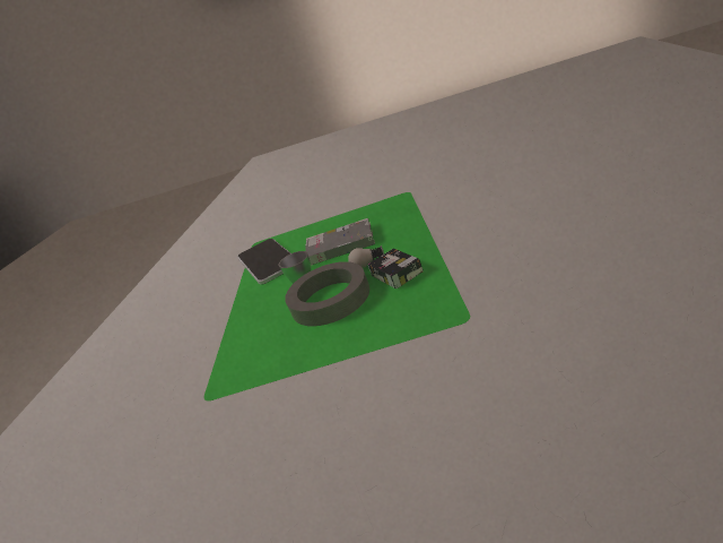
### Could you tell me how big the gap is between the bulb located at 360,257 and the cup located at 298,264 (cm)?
roughly 5.9 centimetres

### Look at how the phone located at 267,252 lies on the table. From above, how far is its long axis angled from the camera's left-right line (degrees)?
roughly 61°

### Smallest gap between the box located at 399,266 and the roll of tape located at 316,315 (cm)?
roughly 1.1 centimetres

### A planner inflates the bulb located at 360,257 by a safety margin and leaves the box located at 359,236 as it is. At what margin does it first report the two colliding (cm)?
roughly 4.4 centimetres

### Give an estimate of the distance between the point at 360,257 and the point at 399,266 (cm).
roughly 7.2 centimetres

